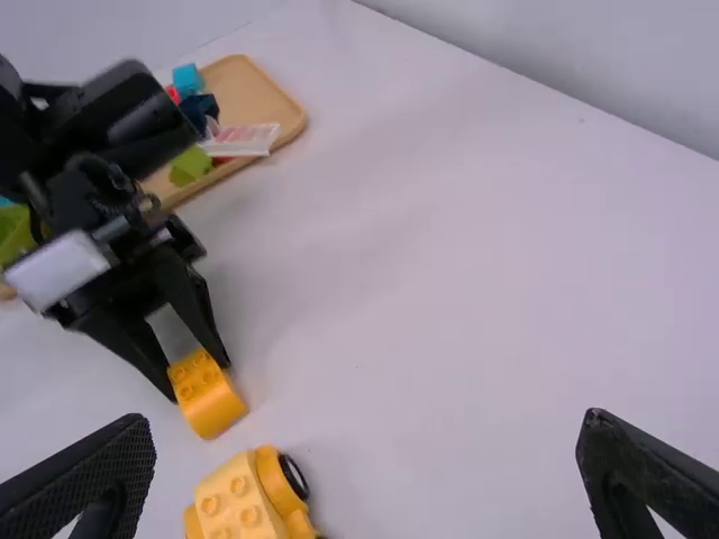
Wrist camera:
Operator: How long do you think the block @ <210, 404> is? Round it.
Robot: 2in.
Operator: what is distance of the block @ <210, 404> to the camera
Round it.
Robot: 11in.
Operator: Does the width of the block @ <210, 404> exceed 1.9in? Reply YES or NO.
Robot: NO.
